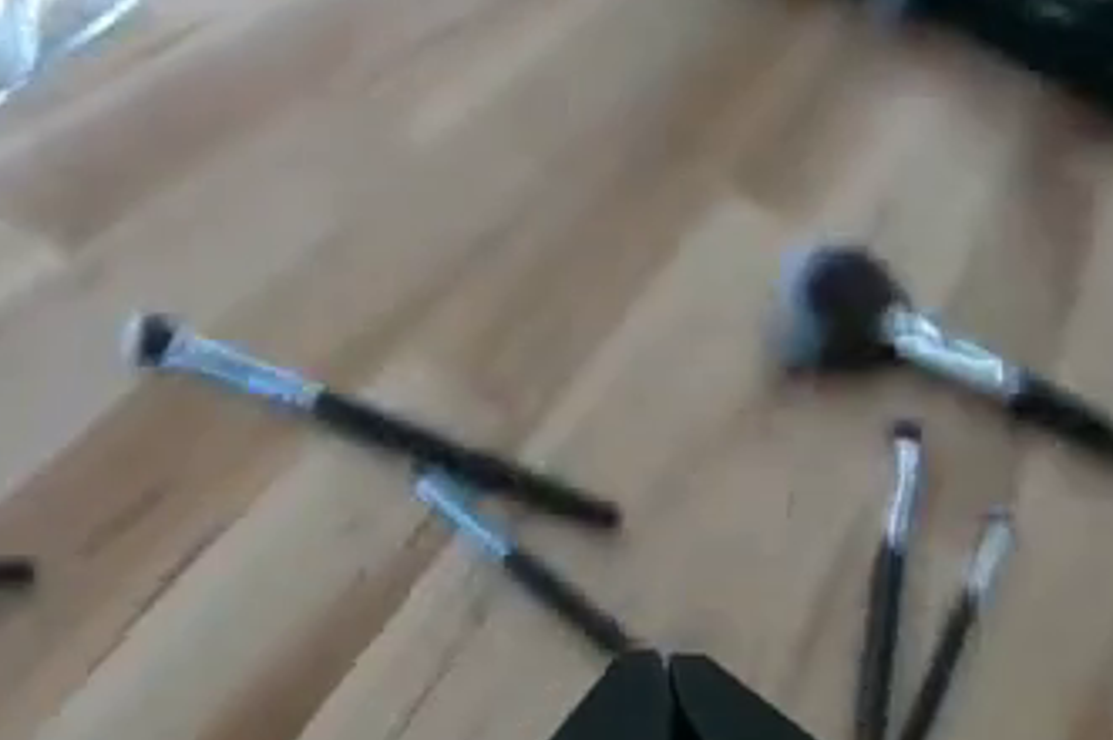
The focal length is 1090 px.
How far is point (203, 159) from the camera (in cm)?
32.6
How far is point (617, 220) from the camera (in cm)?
36.1
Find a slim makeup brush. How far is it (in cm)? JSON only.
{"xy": [163, 348], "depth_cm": 28.1}
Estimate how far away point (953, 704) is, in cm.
28.3
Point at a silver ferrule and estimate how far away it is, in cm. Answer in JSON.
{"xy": [949, 358], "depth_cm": 35.3}
